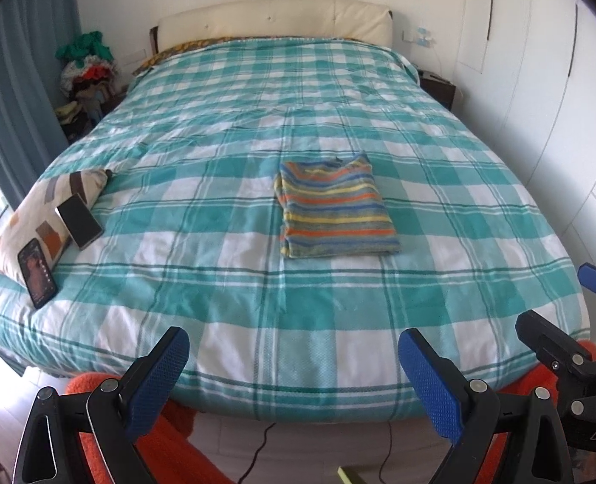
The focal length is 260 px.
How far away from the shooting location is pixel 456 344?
295 mm

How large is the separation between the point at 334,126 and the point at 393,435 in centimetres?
91.9

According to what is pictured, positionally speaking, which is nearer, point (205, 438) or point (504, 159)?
point (205, 438)

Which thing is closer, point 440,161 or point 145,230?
point 145,230

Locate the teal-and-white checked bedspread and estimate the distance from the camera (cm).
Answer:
(253,314), 34.0 cm

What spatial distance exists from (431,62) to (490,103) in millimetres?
589

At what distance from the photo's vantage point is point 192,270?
388 millimetres

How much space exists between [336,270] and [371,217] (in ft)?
0.377

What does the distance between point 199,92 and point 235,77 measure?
0.733 ft

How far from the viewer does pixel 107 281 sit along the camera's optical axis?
1.207 ft

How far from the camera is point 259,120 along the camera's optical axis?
754 millimetres

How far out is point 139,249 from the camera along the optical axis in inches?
16.42

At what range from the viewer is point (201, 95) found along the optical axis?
3.448 feet

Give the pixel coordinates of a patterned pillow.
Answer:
(49, 212)

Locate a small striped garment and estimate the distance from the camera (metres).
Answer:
(334, 210), 0.442 metres

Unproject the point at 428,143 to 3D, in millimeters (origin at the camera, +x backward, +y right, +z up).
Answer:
(-653, 376, 287)

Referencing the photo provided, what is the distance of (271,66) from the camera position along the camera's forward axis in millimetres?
1219

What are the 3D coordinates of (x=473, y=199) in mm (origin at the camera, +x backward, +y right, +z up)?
(-498, 403, 102)

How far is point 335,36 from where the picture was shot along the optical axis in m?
1.317

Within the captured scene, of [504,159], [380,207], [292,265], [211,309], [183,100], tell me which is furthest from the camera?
[504,159]
